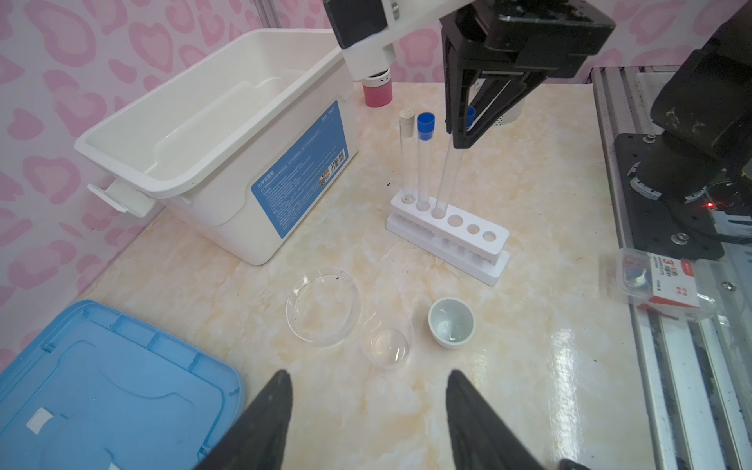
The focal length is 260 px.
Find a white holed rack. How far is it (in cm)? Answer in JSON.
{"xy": [460, 239], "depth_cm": 29.2}
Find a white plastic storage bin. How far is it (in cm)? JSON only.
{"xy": [236, 144], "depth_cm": 25.7}
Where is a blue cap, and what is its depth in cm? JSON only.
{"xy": [427, 120], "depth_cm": 23.2}
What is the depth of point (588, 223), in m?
0.331
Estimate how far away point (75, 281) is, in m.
0.429
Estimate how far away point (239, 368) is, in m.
0.303
